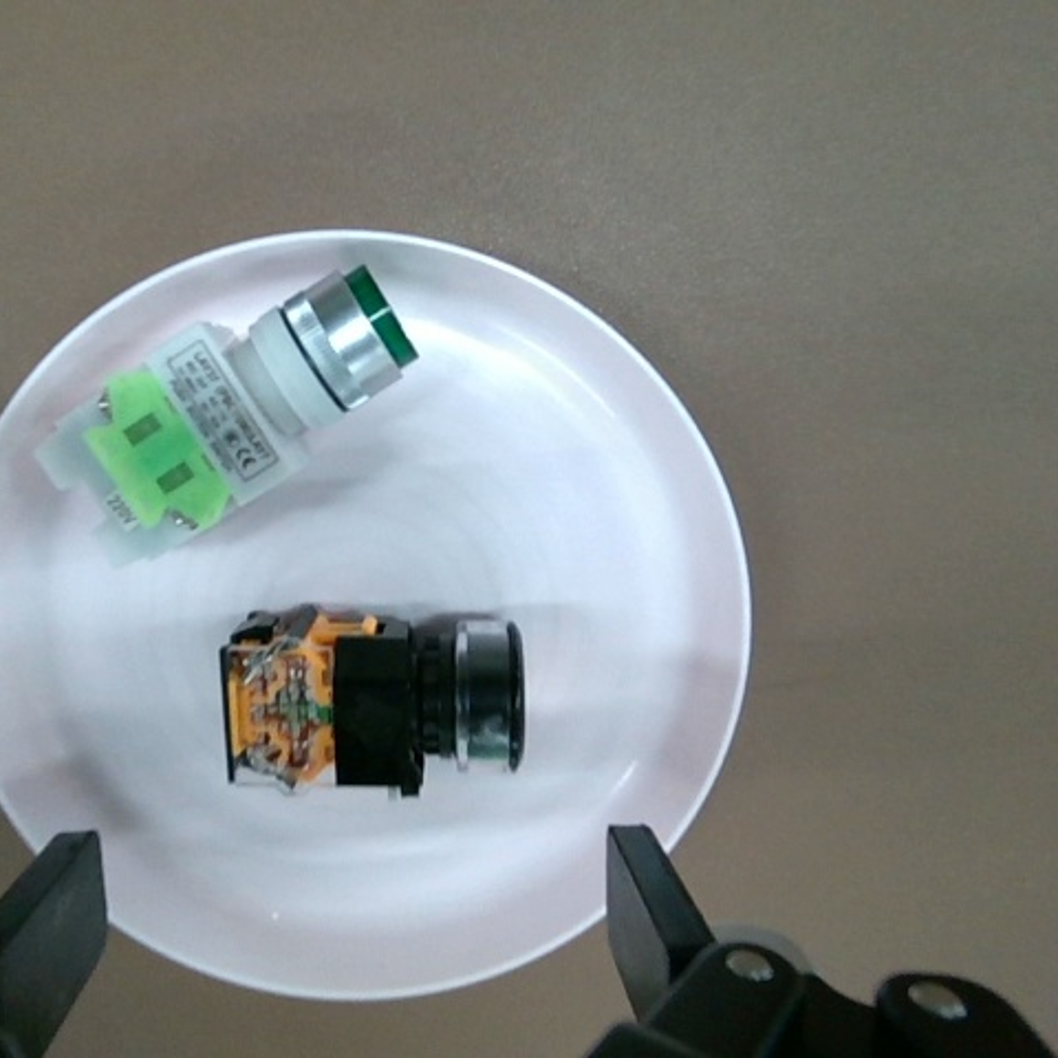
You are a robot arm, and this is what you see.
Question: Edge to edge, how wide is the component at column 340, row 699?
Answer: 3.8 centimetres.

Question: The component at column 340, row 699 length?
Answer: 6.6 centimetres.

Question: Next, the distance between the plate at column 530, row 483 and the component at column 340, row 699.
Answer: 6.8 centimetres.

